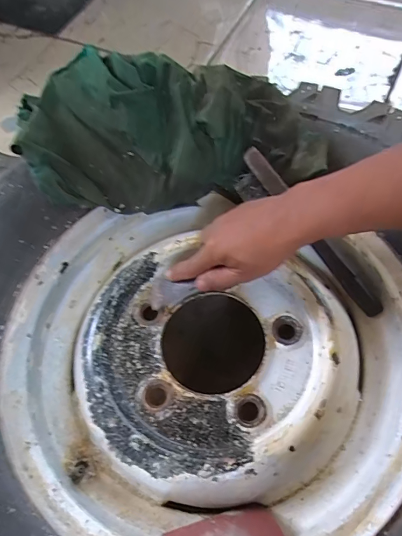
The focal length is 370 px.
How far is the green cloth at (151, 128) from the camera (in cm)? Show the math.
Endpoints: (18, 119), (329, 150)
Physical size: about 37.3 cm
Size in the image = sqrt((329 - 18)^2 + (150 - 119)^2) = 313 px
Depth = focal length * physical size / size in the image = 370 * 37.3 / 313 = 44.1 cm
